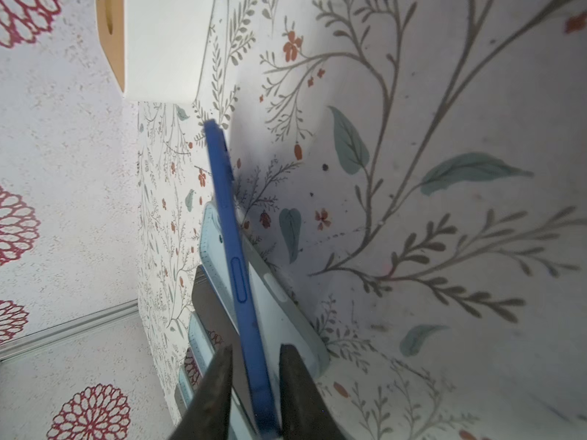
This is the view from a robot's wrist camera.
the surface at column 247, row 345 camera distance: 8.1 cm.
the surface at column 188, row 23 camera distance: 17.2 cm.
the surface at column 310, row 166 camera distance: 13.5 cm.
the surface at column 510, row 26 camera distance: 7.6 cm.
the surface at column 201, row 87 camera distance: 20.4 cm.
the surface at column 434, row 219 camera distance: 9.8 cm.
